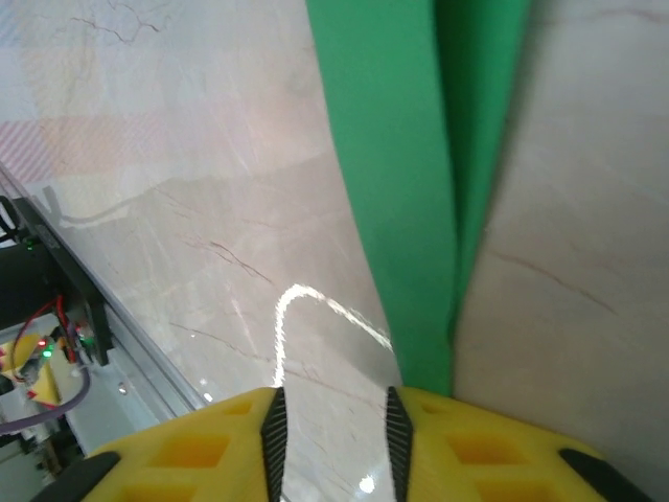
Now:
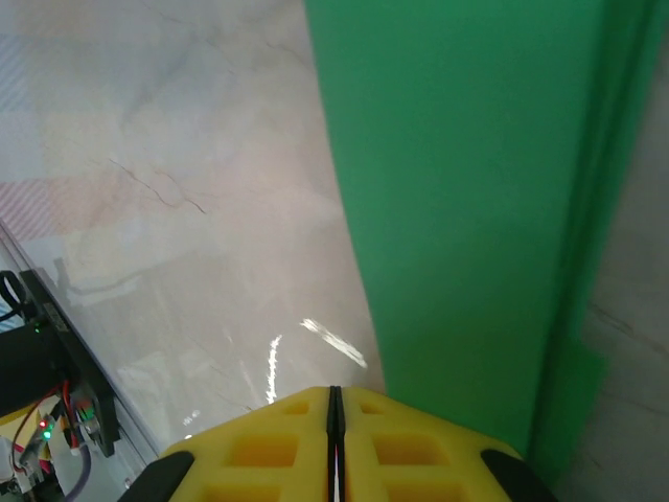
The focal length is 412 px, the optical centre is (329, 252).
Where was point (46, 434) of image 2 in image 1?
[46, 353]
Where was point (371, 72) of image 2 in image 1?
out of view
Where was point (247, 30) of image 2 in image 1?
out of view
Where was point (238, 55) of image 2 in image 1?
out of view
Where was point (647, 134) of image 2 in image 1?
out of view
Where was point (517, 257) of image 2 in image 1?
out of view
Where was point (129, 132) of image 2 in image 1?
out of view
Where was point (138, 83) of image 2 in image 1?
out of view
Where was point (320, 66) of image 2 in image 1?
out of view
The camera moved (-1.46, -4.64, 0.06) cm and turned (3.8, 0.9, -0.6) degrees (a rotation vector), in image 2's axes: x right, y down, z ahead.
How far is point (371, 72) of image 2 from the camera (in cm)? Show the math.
Same point in image 1: out of view, so can't triangulate
Estimated depth ≈ 7.1 cm
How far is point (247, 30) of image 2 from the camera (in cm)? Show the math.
Same point in image 1: out of view, so can't triangulate
Estimated depth ≈ 9.0 cm
